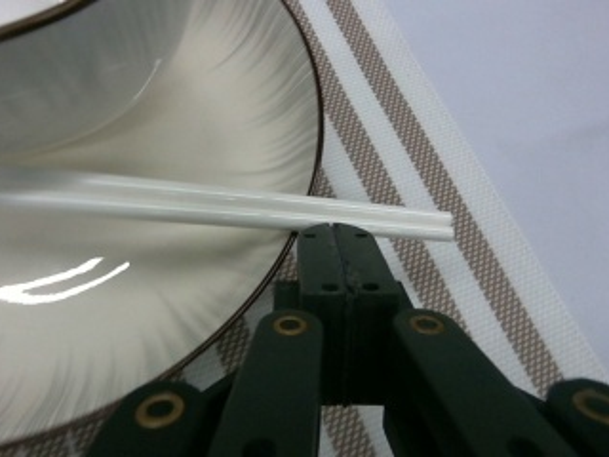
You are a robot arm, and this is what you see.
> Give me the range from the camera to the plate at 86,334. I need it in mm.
116
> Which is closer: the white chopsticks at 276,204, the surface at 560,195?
white chopsticks at 276,204
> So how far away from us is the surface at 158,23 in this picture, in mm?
97
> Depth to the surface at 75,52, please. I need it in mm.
82
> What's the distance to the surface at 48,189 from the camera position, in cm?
8.8
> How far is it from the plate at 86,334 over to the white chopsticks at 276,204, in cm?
6.8
